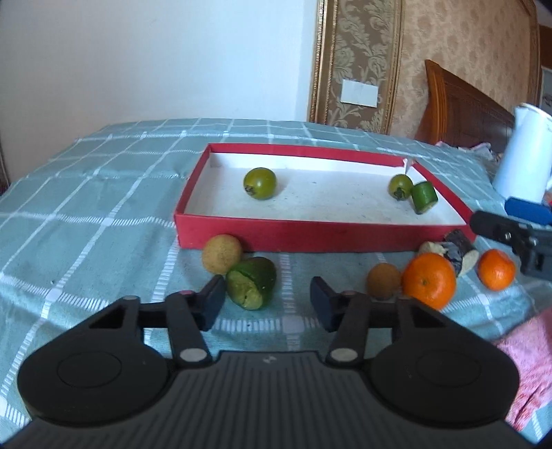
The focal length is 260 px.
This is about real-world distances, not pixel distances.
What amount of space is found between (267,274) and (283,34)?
0.885 m

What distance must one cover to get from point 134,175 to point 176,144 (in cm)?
14.1

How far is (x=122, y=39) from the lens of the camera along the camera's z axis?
57.9cm

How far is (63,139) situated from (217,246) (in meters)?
0.912

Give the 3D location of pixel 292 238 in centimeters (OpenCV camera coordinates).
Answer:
(1.8, 1.5, 19.8)

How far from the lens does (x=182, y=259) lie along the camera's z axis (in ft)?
0.629

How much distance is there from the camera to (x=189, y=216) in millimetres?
182

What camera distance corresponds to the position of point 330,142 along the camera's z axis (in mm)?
496

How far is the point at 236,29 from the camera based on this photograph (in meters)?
0.679

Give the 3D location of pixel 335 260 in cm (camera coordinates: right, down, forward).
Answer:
(5.5, 3.4, 20.4)

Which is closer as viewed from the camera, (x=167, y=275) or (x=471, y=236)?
(x=167, y=275)

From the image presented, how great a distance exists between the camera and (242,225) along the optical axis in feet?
0.612

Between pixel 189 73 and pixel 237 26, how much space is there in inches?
9.01

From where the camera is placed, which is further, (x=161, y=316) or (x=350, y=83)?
(x=350, y=83)

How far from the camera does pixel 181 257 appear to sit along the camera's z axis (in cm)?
19.4

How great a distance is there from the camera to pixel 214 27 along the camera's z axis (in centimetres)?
65.6

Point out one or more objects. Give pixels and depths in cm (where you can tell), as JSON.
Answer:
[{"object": "tan fruit", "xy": [221, 254], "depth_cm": 17.2}, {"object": "wooden headboard", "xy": [462, 107], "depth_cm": 97.9}, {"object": "white kettle", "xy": [524, 155]}, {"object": "cut green chunk", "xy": [251, 287], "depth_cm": 14.8}, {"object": "small brown fruit", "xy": [383, 280], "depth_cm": 16.3}, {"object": "pink cloth", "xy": [528, 359]}]

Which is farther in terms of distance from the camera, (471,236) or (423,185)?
(423,185)
